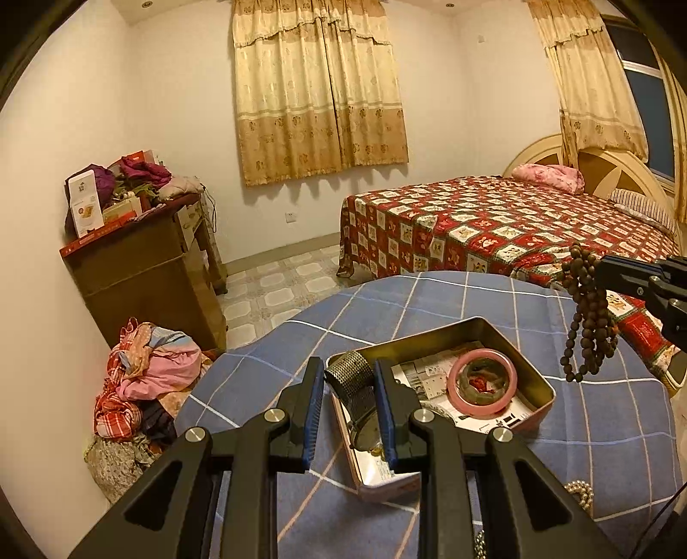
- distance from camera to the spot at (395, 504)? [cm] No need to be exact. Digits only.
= 17
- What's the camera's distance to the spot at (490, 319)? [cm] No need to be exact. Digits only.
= 36
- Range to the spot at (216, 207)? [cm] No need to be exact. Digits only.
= 187
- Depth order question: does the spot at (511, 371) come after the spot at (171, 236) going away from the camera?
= no
